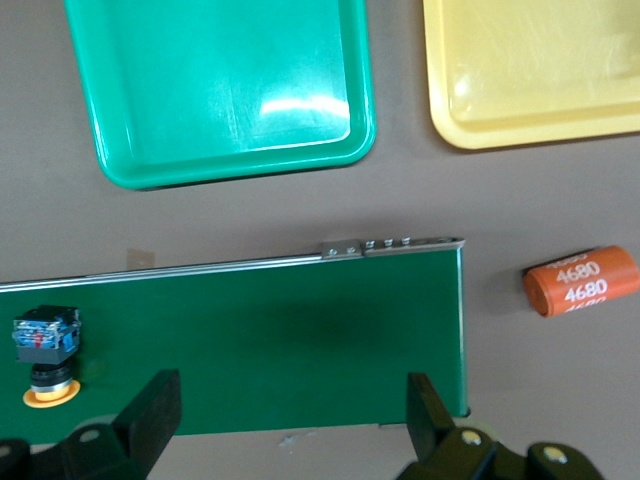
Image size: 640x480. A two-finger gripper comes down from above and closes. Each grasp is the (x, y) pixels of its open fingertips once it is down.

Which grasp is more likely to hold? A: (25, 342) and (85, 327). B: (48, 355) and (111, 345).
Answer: A

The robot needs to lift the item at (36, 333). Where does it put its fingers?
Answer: [[12, 326], [94, 337]]

